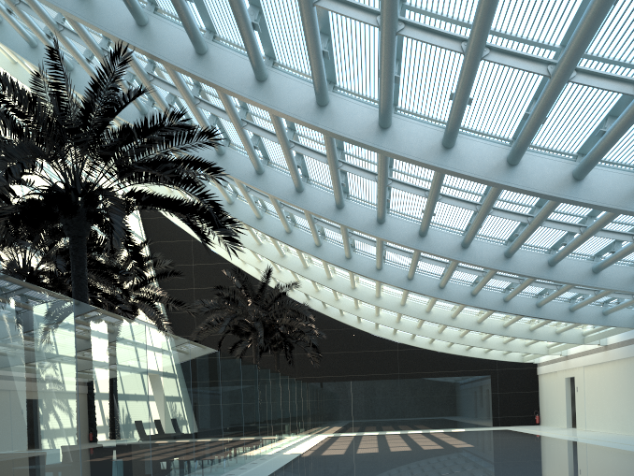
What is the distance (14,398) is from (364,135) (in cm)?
665

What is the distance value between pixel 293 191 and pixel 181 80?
434 centimetres

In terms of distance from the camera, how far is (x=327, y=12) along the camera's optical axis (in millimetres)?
10463

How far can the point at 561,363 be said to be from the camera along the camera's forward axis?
36171 millimetres

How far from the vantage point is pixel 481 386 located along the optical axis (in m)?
40.3

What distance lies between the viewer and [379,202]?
54.2 ft

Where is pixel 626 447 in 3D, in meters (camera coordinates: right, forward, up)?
(8.19, 20.65, -5.41)

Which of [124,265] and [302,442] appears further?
[302,442]

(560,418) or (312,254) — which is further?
(560,418)

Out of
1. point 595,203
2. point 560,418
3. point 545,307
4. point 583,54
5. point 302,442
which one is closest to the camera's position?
point 583,54

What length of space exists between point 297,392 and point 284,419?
574 centimetres

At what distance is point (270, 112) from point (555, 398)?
29.1 metres

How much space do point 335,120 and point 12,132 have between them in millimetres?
4418

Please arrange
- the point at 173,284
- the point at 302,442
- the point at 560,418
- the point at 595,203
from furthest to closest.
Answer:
the point at 173,284
the point at 560,418
the point at 302,442
the point at 595,203

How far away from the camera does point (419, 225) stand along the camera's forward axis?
18174 mm

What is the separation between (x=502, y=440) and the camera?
89.0ft

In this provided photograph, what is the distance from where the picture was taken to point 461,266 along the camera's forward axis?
21.1 m

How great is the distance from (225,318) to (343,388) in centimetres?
1250

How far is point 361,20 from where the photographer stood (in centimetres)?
951

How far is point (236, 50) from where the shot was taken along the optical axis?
12785mm

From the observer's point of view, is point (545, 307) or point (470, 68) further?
point (545, 307)

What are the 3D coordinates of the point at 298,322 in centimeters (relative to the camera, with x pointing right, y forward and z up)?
(-68, 3006, -306)

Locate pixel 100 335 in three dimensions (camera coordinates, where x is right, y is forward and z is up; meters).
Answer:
(-2.63, 9.97, -1.17)
